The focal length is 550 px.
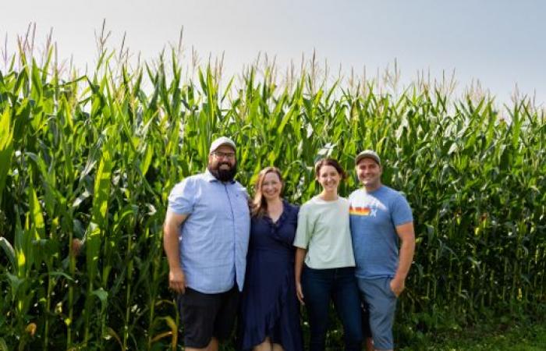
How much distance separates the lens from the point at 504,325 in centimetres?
617

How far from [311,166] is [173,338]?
1797mm

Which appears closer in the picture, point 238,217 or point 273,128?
point 238,217

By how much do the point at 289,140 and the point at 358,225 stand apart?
1.22m

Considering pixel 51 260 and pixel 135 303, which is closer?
pixel 51 260

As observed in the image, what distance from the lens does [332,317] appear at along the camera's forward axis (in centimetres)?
493

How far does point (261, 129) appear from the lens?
15.3ft

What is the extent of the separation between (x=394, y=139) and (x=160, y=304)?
111 inches

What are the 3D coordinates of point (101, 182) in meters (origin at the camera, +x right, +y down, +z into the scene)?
(-1.06, 0.05, 3.42)

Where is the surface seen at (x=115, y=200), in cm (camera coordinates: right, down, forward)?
(-112, 18, 394)

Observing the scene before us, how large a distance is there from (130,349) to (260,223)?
137 cm

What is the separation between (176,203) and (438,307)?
345cm

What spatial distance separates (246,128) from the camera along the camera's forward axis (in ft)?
15.3

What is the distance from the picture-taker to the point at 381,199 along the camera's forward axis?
12.7ft

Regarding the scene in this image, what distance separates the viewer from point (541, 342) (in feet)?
18.4

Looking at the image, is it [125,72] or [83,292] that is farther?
[125,72]

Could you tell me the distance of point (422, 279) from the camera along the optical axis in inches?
222

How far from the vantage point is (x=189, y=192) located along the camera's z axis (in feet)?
11.5

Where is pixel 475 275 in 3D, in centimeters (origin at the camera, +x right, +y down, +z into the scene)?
(224, 111, 612)

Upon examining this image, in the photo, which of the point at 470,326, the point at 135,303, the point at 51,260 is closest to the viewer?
the point at 51,260

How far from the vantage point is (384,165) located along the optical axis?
16.7ft

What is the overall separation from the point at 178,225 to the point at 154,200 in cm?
62

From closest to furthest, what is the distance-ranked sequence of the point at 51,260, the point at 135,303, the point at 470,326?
the point at 51,260 → the point at 135,303 → the point at 470,326
